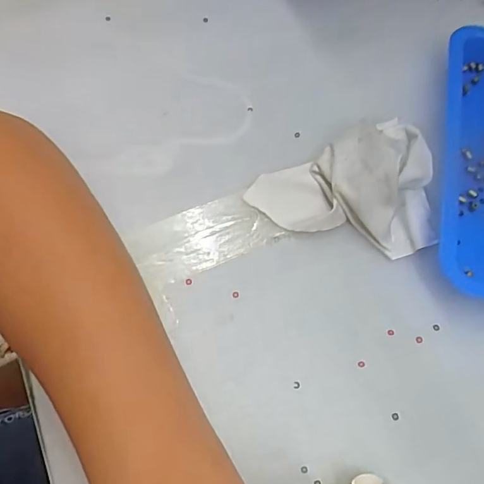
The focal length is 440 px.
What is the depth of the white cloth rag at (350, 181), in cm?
28.7
